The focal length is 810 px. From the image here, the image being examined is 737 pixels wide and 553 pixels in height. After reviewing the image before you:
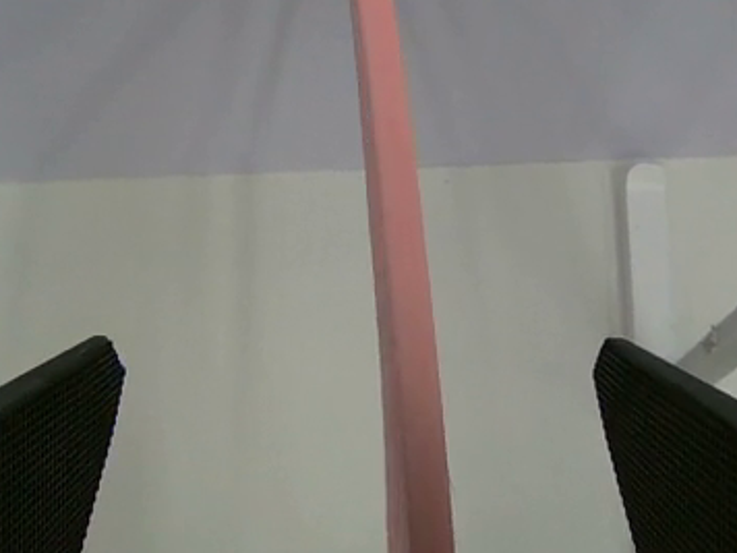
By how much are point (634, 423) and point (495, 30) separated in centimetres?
39.2

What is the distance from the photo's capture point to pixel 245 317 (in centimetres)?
57.2

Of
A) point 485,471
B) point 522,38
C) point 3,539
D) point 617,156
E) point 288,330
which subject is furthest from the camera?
point 617,156

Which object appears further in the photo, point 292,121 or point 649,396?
point 292,121

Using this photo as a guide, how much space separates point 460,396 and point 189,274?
8.36 inches

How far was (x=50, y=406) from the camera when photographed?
11.9 cm

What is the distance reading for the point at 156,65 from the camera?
1.634 feet

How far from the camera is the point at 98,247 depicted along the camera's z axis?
59.4cm

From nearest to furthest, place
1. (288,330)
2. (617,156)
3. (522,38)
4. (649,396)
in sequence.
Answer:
1. (649,396)
2. (522,38)
3. (288,330)
4. (617,156)

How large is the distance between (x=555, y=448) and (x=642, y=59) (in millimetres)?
260

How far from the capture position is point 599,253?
594 mm

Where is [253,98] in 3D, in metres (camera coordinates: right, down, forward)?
(-0.076, -0.118, 0.533)

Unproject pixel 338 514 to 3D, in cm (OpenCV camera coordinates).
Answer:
(-1.9, 15.2, 51.7)

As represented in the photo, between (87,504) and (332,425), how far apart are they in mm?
410

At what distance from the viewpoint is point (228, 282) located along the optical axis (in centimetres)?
58.3

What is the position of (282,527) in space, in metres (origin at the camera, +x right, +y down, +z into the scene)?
(-0.054, 0.158, 0.513)

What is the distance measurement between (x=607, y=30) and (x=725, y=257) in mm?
210

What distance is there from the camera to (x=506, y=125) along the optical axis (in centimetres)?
57.6

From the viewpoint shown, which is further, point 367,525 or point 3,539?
point 367,525

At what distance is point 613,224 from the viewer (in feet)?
1.981

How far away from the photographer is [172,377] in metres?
0.554

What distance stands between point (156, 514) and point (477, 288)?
0.265 m

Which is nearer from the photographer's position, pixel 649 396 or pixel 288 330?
pixel 649 396
